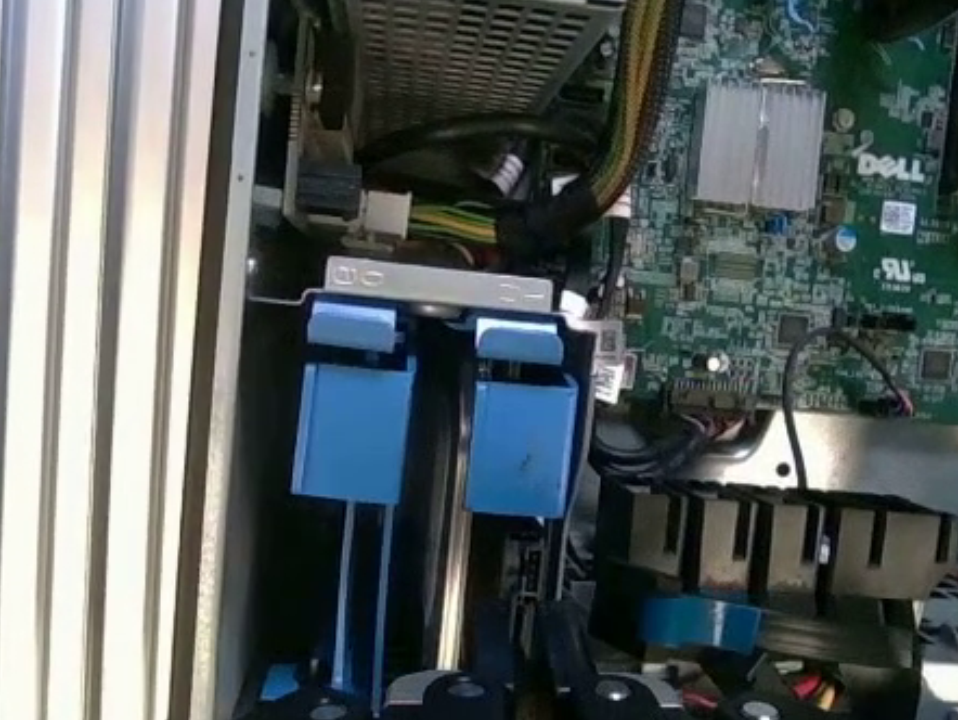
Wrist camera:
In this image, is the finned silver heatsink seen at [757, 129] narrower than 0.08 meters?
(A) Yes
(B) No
A
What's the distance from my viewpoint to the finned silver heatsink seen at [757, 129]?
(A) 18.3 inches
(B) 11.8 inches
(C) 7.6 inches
B
